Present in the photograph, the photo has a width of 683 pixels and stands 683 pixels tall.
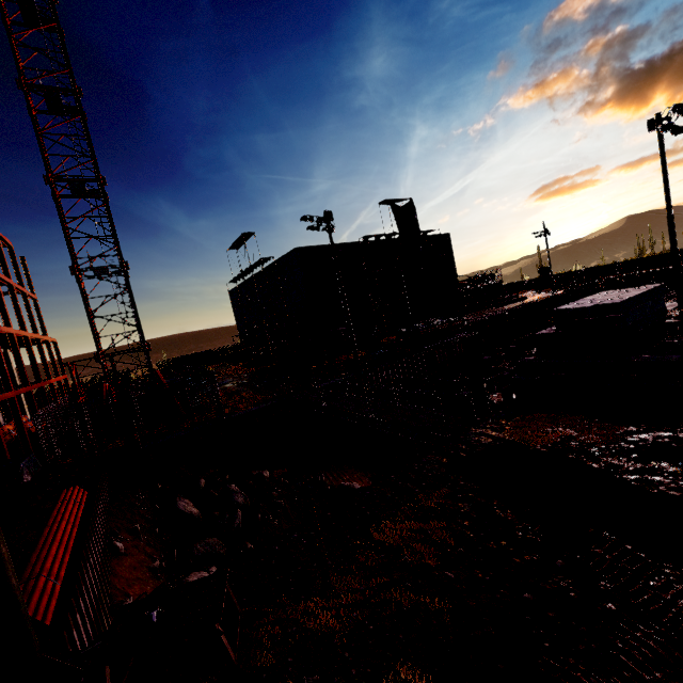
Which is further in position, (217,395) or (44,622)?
(217,395)

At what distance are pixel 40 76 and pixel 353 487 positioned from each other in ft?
91.5

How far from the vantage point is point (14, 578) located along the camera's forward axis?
4629 millimetres

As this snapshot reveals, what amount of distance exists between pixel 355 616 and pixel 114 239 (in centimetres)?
2497

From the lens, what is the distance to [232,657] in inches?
177

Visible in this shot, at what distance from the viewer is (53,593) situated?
6.49 metres

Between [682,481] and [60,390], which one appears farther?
[60,390]

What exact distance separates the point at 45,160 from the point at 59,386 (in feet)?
77.6

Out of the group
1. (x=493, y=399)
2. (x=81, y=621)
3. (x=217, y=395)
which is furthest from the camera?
(x=493, y=399)

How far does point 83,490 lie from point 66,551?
168 inches

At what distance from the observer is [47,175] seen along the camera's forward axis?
1861 centimetres

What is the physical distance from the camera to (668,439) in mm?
7852

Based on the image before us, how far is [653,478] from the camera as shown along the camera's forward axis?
6.72m

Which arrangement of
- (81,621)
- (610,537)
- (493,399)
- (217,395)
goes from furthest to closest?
(493,399)
(217,395)
(81,621)
(610,537)

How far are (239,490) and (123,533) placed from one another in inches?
177

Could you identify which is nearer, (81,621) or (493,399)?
(81,621)

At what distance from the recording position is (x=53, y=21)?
19016mm

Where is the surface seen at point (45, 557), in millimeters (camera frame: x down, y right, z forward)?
(4593, -6294, 7258)

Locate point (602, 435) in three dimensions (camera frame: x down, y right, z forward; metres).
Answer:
(2.41, 6.66, 8.72)

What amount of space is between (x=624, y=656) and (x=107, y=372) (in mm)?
25344

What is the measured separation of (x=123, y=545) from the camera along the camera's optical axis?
40.0 feet

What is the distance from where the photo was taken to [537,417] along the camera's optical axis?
10.5 metres

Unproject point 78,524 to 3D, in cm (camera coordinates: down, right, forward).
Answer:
(542, -779, 1012)
